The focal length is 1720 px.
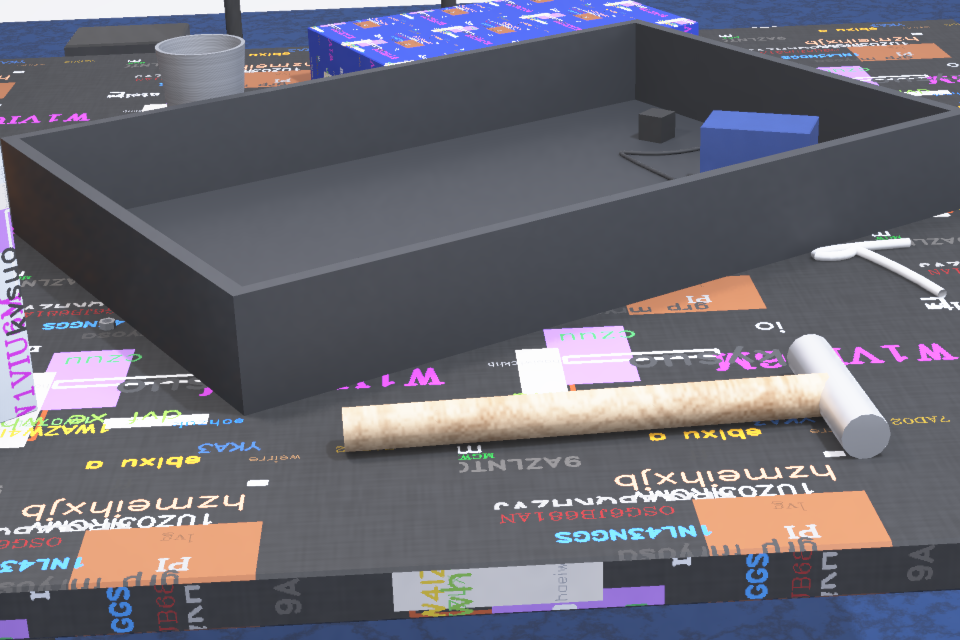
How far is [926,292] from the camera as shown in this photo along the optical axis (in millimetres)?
1144

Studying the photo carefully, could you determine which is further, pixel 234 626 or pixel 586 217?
pixel 586 217

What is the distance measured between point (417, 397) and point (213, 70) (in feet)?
1.519

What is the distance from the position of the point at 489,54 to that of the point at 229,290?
572 millimetres

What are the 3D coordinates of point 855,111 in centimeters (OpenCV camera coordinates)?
(29.6, -16.4, 135.7)

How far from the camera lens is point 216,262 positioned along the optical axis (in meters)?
1.231

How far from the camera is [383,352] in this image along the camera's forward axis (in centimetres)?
104.3

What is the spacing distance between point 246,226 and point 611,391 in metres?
0.439

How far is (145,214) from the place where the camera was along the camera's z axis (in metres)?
1.334

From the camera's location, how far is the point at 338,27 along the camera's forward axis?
1.674m

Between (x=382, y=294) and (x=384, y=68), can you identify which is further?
(x=384, y=68)

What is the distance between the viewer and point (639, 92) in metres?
1.587

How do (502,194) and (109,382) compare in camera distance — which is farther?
(502,194)

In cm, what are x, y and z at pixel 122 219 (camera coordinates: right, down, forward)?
(-22.9, -6.4, 110.3)

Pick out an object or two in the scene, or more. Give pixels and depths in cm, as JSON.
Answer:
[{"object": "hammer", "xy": [637, 409], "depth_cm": 95.2}]

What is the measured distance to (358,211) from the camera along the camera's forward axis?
1.325m

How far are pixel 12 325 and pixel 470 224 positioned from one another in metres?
0.404

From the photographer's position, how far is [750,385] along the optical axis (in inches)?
37.83
